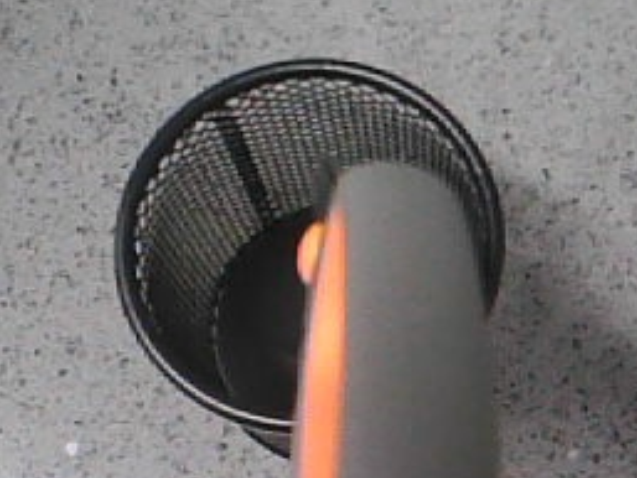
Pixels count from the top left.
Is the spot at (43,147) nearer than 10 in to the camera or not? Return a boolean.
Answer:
false
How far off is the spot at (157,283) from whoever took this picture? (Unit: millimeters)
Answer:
approximately 297 mm
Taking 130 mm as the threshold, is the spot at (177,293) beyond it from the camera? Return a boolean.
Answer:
true
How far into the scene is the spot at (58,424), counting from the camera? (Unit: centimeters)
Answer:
approximately 37 cm
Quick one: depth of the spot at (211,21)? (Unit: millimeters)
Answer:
approximately 402 mm
